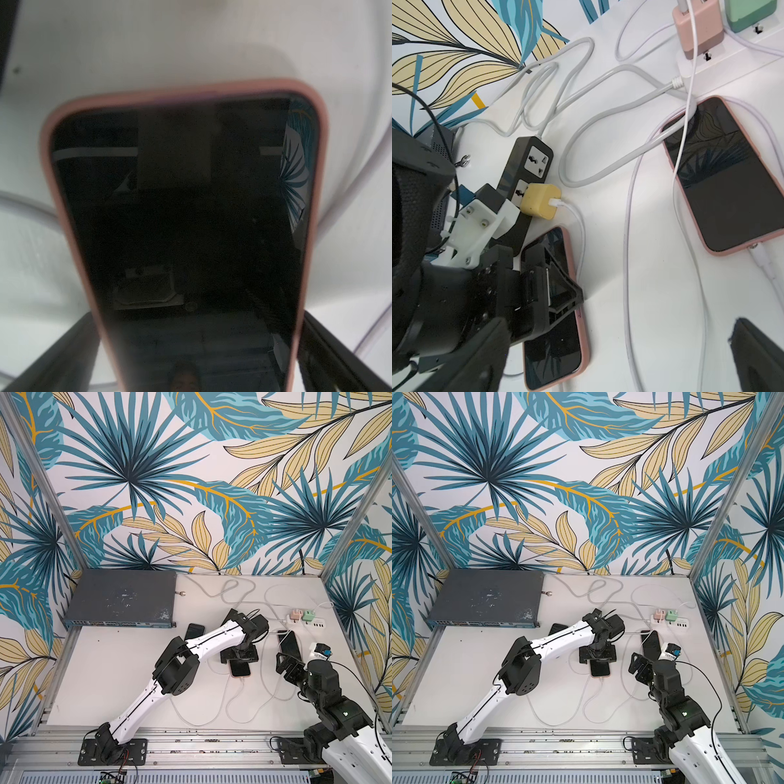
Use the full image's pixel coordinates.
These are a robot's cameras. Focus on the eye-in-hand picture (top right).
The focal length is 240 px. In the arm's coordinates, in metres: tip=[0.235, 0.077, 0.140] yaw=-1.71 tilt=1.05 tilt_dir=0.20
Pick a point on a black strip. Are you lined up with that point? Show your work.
Black strip: pixel (530, 169)
Where the gripper would land, going straight down: (699, 333)
Error right in the image ≈ -0.196 m
Error up in the image ≈ 0.187 m
Image right, in the arm's axes = (cos(yaw), sin(yaw)) = (cos(-1.71), sin(-1.71)) = (-0.139, -0.990)
Image up, in the arm's axes = (-sin(yaw), cos(yaw)) = (0.990, -0.139)
Move = error right * image right + error up * image up = -0.196 * (-0.139, -0.990) + 0.187 * (0.990, -0.139) = (0.212, 0.168) m
Target = tip + move = (0.235, 0.077) + (0.212, 0.168) = (0.447, 0.245) m
Distance to move = sqrt(0.212^2 + 0.168^2) = 0.270 m
Lined up (within 0.02 m)? 0.270 >= 0.02, so no
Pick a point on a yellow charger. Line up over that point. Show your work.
Yellow charger: pixel (539, 202)
Where the gripper would land, going straight down: (699, 333)
Error right in the image ≈ -0.172 m
Error up in the image ≈ 0.137 m
Image right, in the arm's axes = (cos(yaw), sin(yaw)) = (cos(-1.71), sin(-1.71)) = (-0.139, -0.990)
Image up, in the arm's axes = (-sin(yaw), cos(yaw)) = (0.990, -0.139)
Move = error right * image right + error up * image up = -0.172 * (-0.139, -0.990) + 0.137 * (0.990, -0.139) = (0.160, 0.151) m
Target = tip + move = (0.235, 0.077) + (0.160, 0.151) = (0.395, 0.228) m
Distance to move = sqrt(0.160^2 + 0.151^2) = 0.220 m
Already lined up (within 0.02 m)? 0.220 >= 0.02, so no
